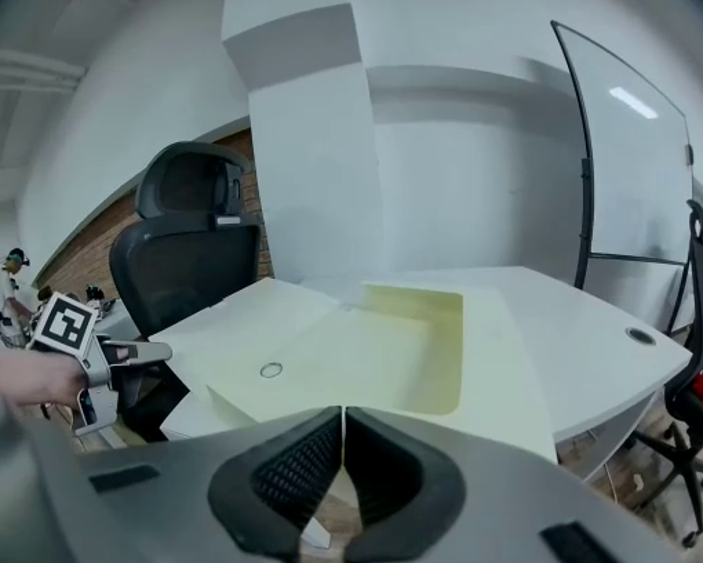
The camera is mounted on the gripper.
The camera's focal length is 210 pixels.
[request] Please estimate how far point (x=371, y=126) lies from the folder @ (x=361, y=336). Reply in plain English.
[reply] Roughly 624 millimeters.
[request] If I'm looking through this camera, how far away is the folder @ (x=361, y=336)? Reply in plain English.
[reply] 314 millimeters from the camera.
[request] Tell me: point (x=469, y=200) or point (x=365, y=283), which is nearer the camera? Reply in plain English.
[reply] Point (x=365, y=283) is the nearer one.
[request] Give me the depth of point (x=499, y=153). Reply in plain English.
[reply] Roughly 689 millimeters.
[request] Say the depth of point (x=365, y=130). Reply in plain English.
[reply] I'd say 577 millimeters.
